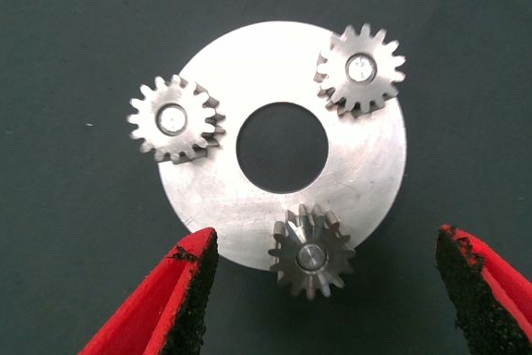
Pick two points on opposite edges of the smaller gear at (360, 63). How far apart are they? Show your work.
True size ≈ 3.8 cm
Opposite edges: (360, 31), (360, 112)
Apparent size = 112 − 31 = 81 px
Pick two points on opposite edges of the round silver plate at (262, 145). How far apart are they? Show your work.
True size ≈ 12.6 cm
Opposite edges: (160, 173), (400, 109)
Apparent size = √((400 − 160)² + (173 − 109)²) = 248 px
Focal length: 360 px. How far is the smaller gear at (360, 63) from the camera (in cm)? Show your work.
Depth = focal length × true size / apparent size = 360 × 3.8 / 81 = 16.9 cm
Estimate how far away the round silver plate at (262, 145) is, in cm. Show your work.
Depth = focal length × true size / apparent size = 360 × 12.6 / 248 = 18.3 cm
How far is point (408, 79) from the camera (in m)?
0.19
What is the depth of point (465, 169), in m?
0.19
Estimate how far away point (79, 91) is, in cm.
17.8
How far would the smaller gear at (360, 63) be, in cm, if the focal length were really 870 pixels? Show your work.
Depth = focal length × true size / apparent size = 870 × 3.8 / 81 = 40.8 cm
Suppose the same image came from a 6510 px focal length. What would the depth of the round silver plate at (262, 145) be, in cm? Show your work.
Depth = focal length × true size / apparent size = 6510 × 12.6 / 248 = 330.8 cm
